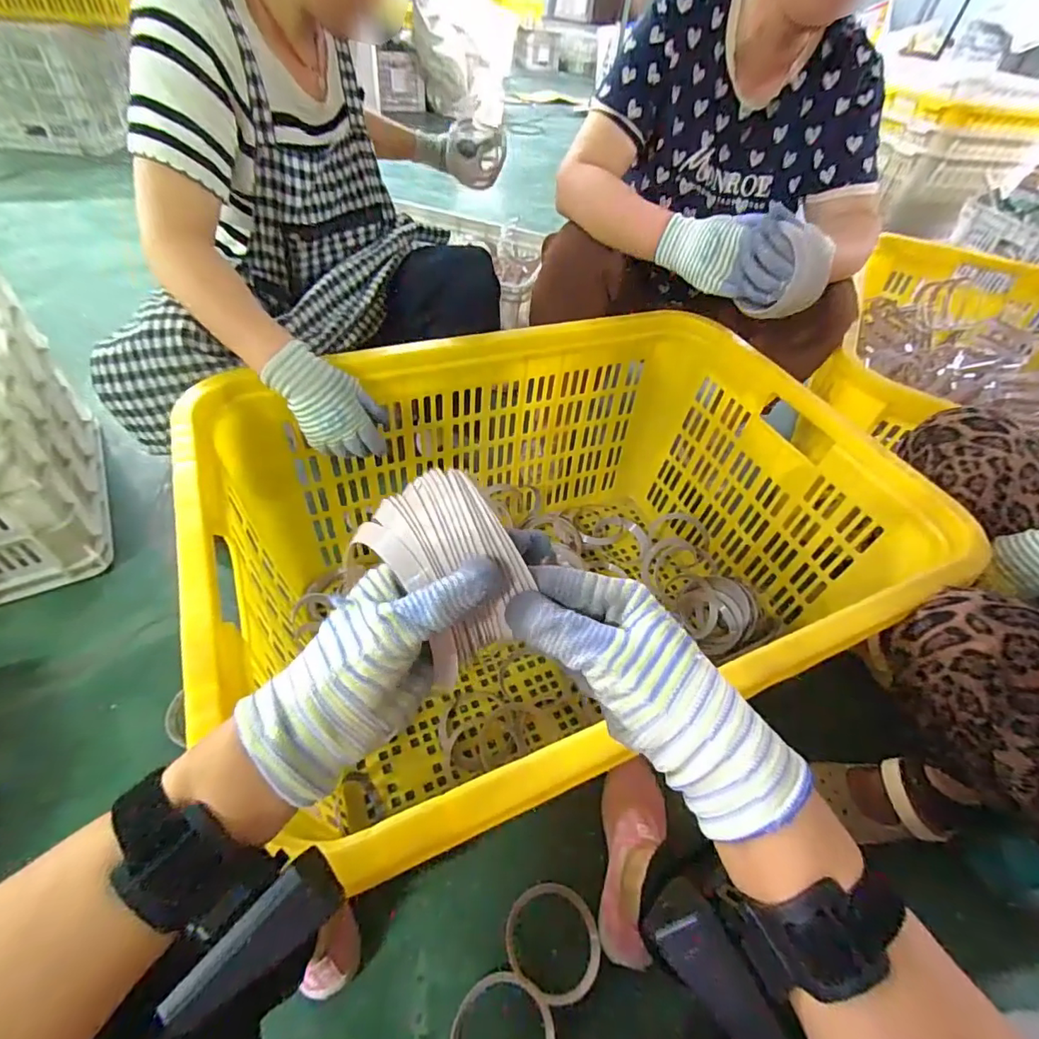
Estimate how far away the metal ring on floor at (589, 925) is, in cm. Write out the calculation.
Edge pixels: (553, 881), (553, 1007)
Actual span ≈ 15.0 cm
Span in pixels = 1007 − 881 = 126 px
Focal length ≈ 510 px
Depth = focal length × actual span ÷ span in pixels = 510 × 15.0 ÷ 126 = 60.7 cm
